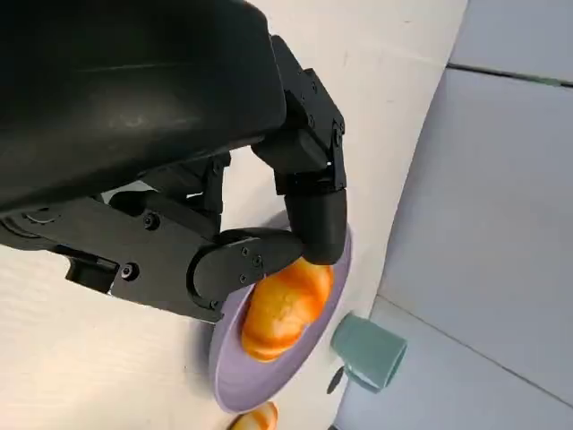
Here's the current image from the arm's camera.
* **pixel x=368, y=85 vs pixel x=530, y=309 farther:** pixel x=530, y=309
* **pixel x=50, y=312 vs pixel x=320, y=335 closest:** pixel x=50, y=312
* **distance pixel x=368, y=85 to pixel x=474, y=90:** 21.7 cm
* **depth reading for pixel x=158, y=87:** 6.1 cm
